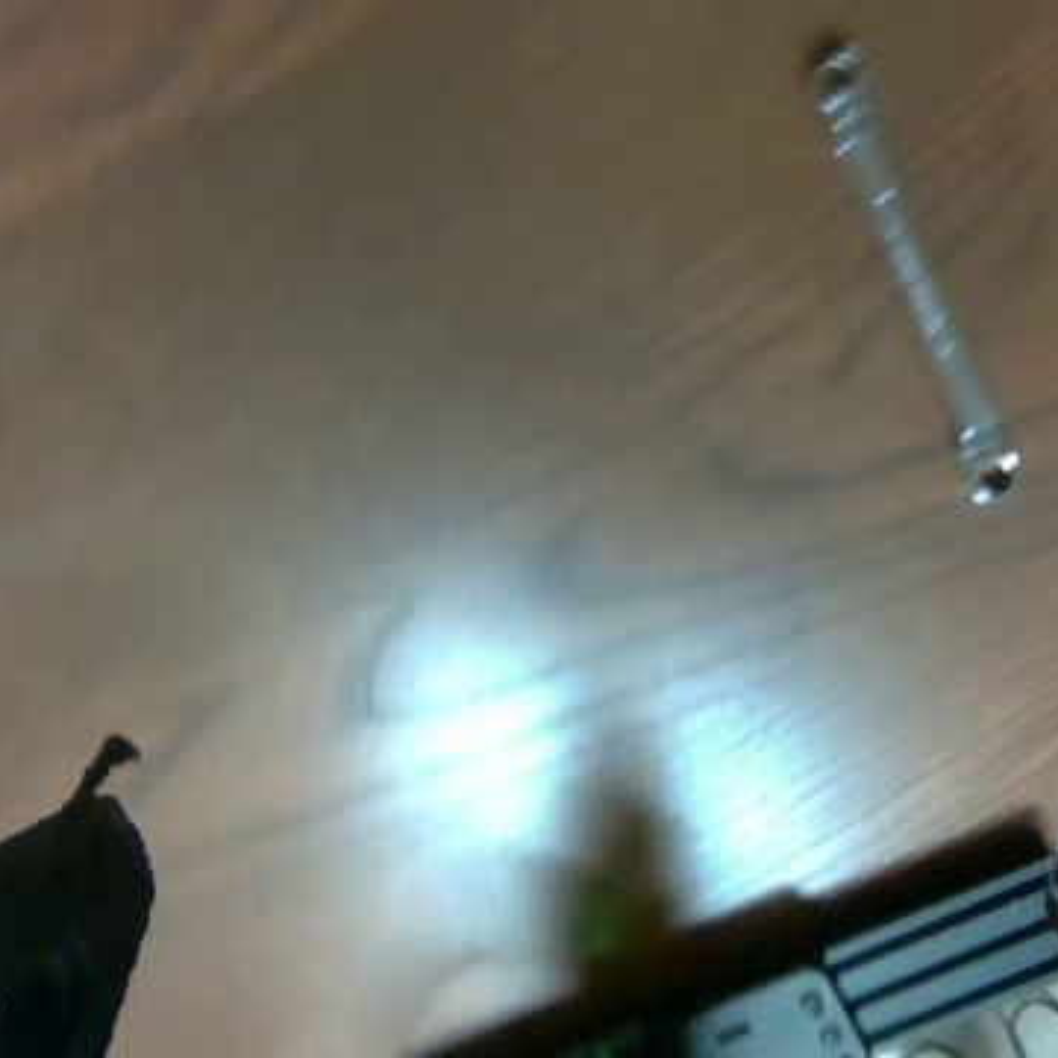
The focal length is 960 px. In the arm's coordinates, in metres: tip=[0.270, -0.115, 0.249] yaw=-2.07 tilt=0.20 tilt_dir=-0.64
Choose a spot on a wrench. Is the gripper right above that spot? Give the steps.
Wrench: pixel (985, 454)
Where the gripper would land: (578, 453)
Offset right in the picture ≈ 0.149 m
Offset up in the picture ≈ 0.001 m
Picture right, in the arm's axes = (cos(yaw), sin(yaw)) = (cos(-2.07), sin(-2.07)) = (-0.479, -0.878)
Picture up, in the arm's axes = (-sin(yaw), cos(yaw)) = (0.878, -0.479)
Move = offset right * picture right + offset up * picture up = 0.149 * (-0.479, -0.878) + 0.001 * (0.878, -0.479) = (-0.070, -0.131) m
Goal = tip + move = (0.270, -0.115) + (-0.070, -0.131) = (0.200, -0.246) m
Distance to move = sqrt((-0.070)^2 + (-0.131)^2) = 0.149 m
Lined up (within 0.02 m)? 0.149 >= 0.02, so no
